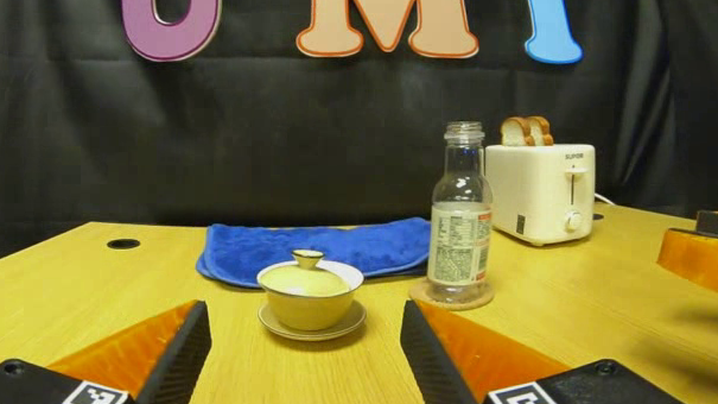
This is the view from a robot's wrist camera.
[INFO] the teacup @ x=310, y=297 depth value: 0.271 m
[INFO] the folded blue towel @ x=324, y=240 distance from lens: 0.487 m
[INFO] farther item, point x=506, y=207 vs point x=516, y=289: point x=506, y=207
